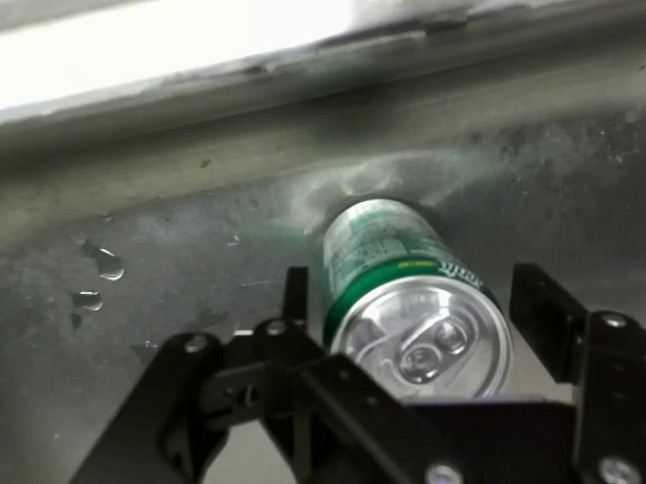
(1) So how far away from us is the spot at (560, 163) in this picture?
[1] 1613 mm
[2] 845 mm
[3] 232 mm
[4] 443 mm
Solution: 3
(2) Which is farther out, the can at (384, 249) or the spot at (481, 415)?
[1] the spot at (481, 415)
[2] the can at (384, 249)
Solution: 2
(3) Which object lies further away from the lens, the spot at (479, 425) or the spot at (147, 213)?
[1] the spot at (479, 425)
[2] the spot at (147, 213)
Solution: 2
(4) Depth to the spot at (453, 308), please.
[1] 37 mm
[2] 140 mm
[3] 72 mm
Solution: 2
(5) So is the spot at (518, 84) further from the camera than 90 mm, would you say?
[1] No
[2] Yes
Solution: 2
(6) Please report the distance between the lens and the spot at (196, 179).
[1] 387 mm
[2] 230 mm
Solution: 2
